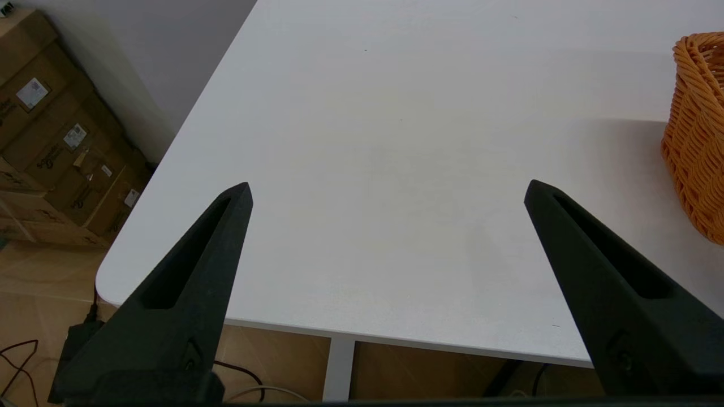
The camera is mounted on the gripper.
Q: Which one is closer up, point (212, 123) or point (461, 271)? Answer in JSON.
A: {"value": "point (461, 271)"}
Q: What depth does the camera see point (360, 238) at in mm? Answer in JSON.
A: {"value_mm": 304}
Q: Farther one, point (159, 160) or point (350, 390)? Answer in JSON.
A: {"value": "point (159, 160)"}
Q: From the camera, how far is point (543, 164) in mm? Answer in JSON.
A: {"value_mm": 348}
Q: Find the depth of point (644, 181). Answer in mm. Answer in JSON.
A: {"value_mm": 335}
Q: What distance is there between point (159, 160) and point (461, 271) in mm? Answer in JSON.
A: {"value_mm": 1196}
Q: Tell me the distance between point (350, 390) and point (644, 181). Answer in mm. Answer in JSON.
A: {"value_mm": 765}
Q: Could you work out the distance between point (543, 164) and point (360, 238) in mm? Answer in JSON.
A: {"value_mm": 193}
